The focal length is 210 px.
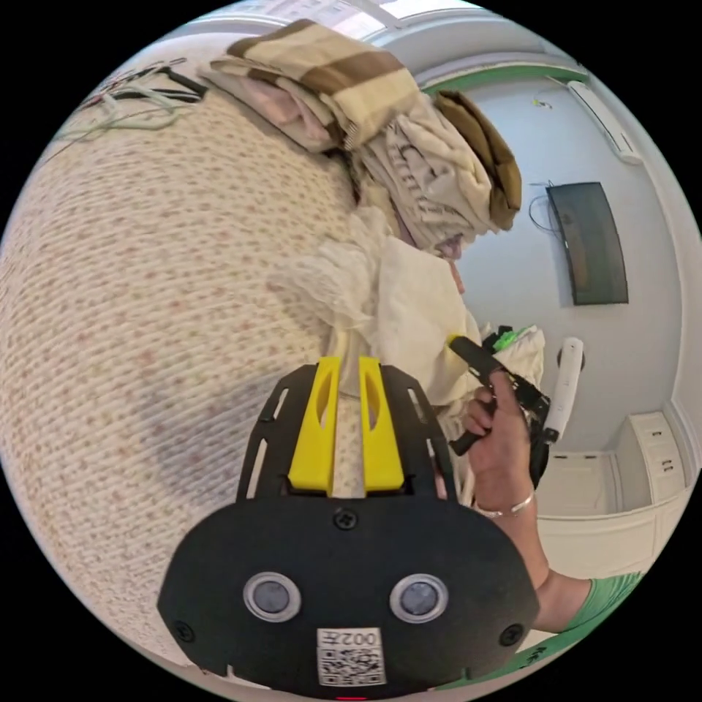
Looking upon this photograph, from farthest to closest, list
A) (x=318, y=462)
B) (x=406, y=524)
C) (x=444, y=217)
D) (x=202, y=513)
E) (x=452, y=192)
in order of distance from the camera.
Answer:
(x=444, y=217) → (x=452, y=192) → (x=202, y=513) → (x=318, y=462) → (x=406, y=524)

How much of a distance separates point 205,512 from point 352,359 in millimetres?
269

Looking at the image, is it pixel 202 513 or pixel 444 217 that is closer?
pixel 202 513

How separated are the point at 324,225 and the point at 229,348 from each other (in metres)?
0.26

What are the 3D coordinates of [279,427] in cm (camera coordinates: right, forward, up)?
(-3.1, 7.7, -2.8)

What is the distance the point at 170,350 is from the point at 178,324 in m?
0.03

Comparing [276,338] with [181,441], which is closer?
[181,441]

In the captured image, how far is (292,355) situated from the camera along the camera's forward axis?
26.9 cm

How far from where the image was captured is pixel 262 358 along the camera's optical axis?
0.785 ft

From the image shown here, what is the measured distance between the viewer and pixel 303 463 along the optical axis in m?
0.07

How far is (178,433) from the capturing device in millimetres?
155

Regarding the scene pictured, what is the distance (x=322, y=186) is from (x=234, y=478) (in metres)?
0.49

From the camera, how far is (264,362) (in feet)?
0.79

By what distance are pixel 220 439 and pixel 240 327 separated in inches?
5.11

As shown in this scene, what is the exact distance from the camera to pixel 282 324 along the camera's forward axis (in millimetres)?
262

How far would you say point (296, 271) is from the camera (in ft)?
0.91

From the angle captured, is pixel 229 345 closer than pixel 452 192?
Yes

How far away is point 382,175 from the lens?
31.0 cm

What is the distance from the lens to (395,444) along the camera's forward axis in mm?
73

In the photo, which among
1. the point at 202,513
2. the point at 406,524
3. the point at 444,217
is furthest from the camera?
the point at 444,217

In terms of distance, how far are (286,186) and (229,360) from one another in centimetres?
29.4

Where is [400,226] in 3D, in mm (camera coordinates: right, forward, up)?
(95, 379, 279)

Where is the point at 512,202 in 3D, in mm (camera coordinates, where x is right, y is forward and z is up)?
(251, 215, 249)
